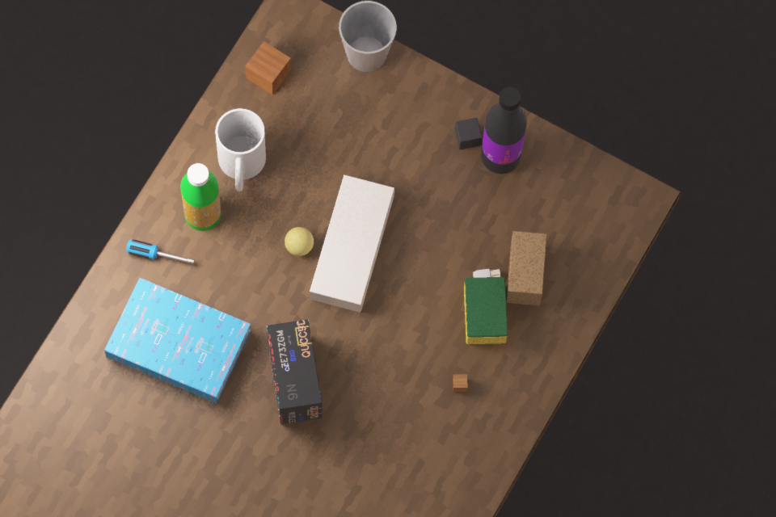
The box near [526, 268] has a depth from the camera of 4.21 metres.
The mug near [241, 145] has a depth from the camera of 4.33 metres.
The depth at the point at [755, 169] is 5.25 metres.
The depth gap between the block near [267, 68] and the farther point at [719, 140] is 0.95 metres.
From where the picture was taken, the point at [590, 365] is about 5.12 metres away.
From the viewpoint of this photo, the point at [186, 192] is 4.17 metres away.
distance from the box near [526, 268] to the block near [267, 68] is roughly 0.50 metres
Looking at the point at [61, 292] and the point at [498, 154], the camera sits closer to the point at [498, 154].
